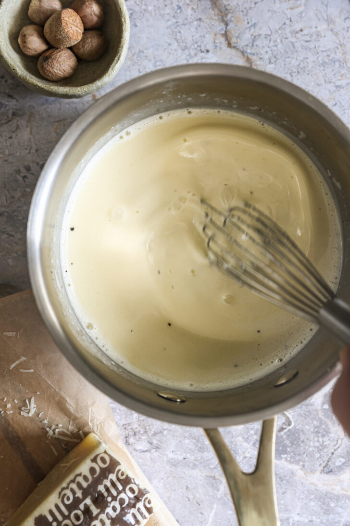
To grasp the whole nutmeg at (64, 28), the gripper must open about 2.3 centimeters.
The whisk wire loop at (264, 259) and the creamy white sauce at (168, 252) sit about 6.3 centimeters from each other.
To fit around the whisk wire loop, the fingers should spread 4.4 centimeters.
